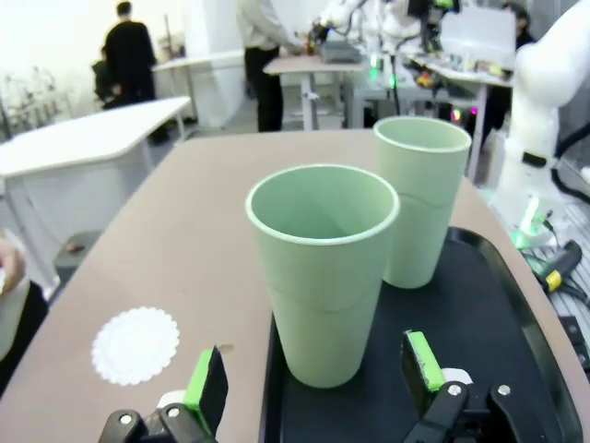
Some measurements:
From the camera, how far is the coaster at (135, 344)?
Approx. 298 mm.
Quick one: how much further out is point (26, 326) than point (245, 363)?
Approx. 109 mm.
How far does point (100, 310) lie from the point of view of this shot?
Approx. 336 mm.
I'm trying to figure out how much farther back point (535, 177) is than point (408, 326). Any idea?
Approx. 253 mm.
